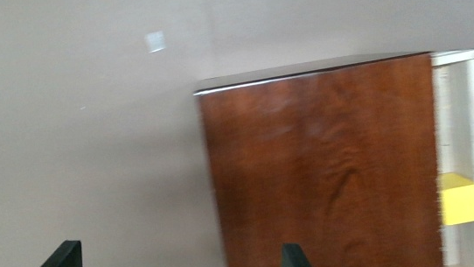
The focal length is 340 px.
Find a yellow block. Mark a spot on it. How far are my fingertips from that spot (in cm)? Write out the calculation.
Where the fingertips would meet: at (182, 250), depth ~ 16.4 cm
Yellow block: at (460, 194), depth ~ 42.7 cm
Forward = object depth - fingertip depth = 42.7 - 16.4 = 26.3 cm
Right of the fingertips ~ 33.7 cm
Down from the fingertips ~ 3.0 cm
Straight-line distance = sqrt(forward**2 + right**2 + down**2) = sqrt(26.3**2 + 33.7**2 + 3.0**2) = 42.9 cm
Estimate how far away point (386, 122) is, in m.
0.367
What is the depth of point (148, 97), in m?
0.569
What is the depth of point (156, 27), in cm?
55.1
